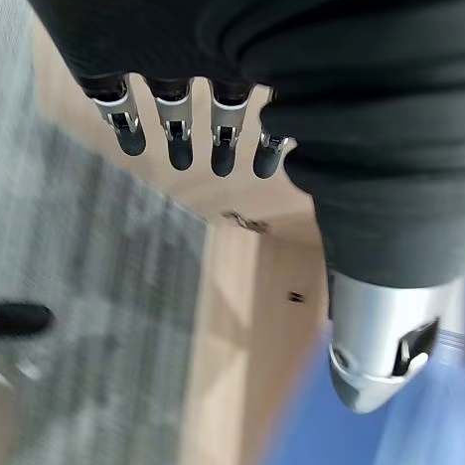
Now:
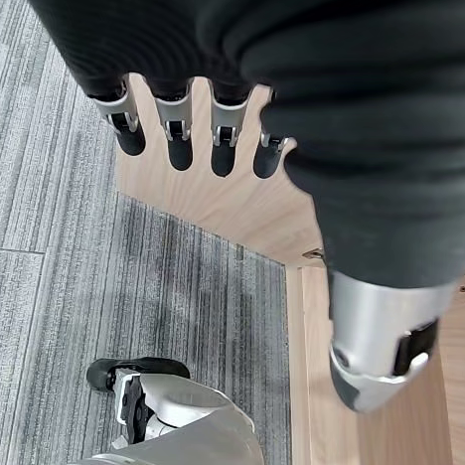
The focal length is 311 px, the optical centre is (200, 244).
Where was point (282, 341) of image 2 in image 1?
[196, 288]
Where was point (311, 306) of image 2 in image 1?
[226, 261]
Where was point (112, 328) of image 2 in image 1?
[25, 261]
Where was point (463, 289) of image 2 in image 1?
hidden
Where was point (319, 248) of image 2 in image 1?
[240, 210]
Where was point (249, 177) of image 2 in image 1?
hidden
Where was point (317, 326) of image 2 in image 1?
[228, 279]
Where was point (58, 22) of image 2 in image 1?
on the gripper
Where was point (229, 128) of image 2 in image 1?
on the gripper
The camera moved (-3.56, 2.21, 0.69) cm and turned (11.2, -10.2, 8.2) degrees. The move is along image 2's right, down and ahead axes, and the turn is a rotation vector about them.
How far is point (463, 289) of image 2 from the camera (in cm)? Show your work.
Match in image 1: hidden, so can't triangulate
Depth: about 65.0 cm
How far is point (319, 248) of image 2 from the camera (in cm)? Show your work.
Match in image 1: (240, 210)
Lens distortion: small
With the camera's turn undone = (240, 210) rotated by (-11.2, 10.2, -8.2) degrees = (297, 261)
Disparity in x = 297 - 319 = -22 px
Pixels from centre = 297 - 200 = 97 px
Depth = (focal length * move right - pixels from centre * move ahead) / disparity = (311 * (-3.56) - 97 * 0.69) / (-22) = (-1107.16 - 66.93) / (-22) = -1174.09 / (-22) = 53.4 cm
